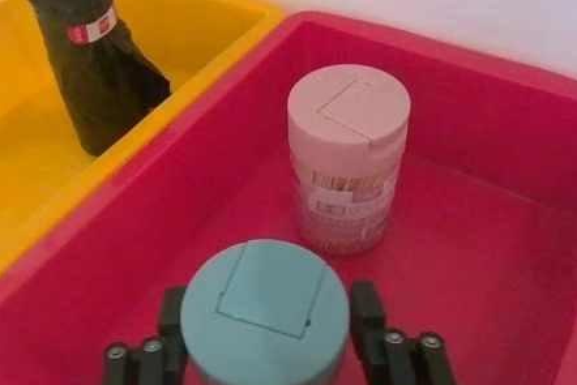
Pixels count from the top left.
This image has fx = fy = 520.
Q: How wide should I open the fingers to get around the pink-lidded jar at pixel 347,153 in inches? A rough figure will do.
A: 2 inches
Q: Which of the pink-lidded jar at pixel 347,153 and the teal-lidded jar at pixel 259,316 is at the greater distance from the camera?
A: The pink-lidded jar
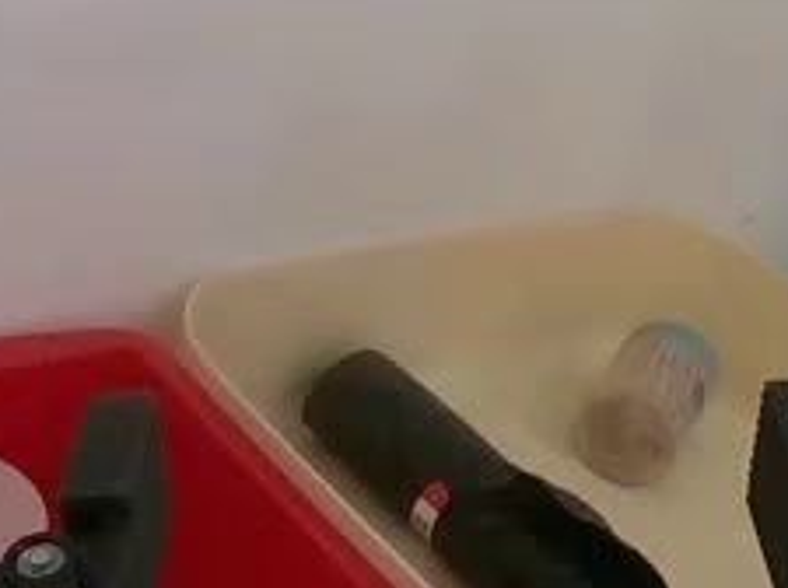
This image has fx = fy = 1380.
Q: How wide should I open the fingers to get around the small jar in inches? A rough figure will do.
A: 2 inches
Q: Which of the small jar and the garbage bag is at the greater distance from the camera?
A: The small jar
